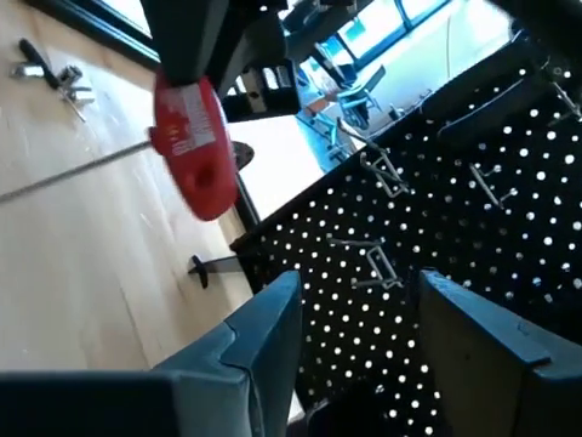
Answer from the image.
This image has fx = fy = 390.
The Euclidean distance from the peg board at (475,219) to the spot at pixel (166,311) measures 297 millimetres.
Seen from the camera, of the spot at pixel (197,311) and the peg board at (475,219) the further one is the spot at pixel (197,311).
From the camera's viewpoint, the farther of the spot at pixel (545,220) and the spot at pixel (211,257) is the spot at pixel (211,257).
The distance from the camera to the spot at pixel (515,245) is 324 millimetres.
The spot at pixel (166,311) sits 377 millimetres from the camera.
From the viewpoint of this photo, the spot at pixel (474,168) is 345 millimetres away.
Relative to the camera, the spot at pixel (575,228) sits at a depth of 304 millimetres.
